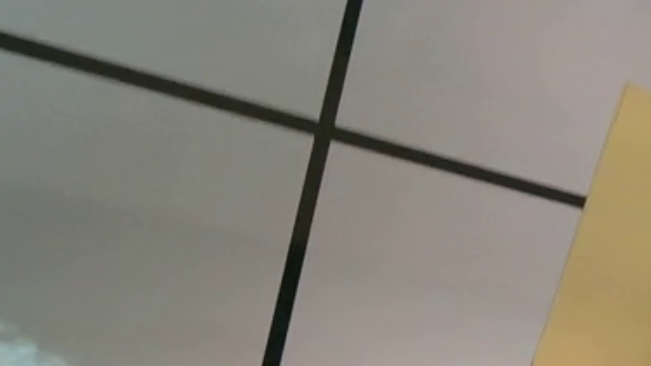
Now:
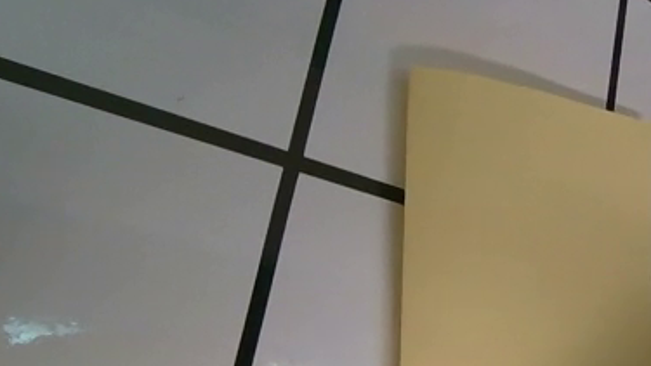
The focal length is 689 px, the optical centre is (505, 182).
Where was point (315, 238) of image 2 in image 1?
[352, 202]
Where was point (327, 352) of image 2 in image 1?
[368, 315]
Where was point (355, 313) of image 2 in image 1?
[396, 276]
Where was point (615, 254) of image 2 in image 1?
out of view
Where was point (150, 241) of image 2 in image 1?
[189, 205]
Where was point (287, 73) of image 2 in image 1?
[319, 43]
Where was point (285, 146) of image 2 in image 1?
[320, 113]
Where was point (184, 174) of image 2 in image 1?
[221, 142]
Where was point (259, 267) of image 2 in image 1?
[296, 231]
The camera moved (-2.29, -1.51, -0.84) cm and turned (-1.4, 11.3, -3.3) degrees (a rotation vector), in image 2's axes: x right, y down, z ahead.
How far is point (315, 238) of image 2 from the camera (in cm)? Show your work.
Same point in image 1: (352, 202)
Lens distortion: small
Without the rotation = (352, 202) rotated by (1.4, -11.3, 3.3) degrees = (200, 172)
Disparity in x = 200 - 315 = -115 px
Pixels from centre = 200 - 505 = -305 px
Depth = (focal length × move right - pixels from centre × move ahead) / disparity = (689 × (-2.29) - (-305) × (-0.84)) / (-115) = (-1577.81 - 256.2) / (-115) = -1834.01 / (-115) = 15.9 cm
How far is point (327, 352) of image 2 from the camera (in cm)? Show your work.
Same point in image 1: (368, 315)
Lens distortion: small
Without the rotation = (368, 315) rotated by (1.4, -11.3, 3.3) degrees = (212, 293)
Disparity in x = 212 - 327 = -115 px
Pixels from centre = 212 - 505 = -293 px
Depth = (focal length × move right - pixels from centre × move ahead) / disparity = (689 × (-2.29) - (-293) × (-0.84)) / (-115) = (-1577.81 - 246.12) / (-115) = -1823.93 / (-115) = 15.9 cm
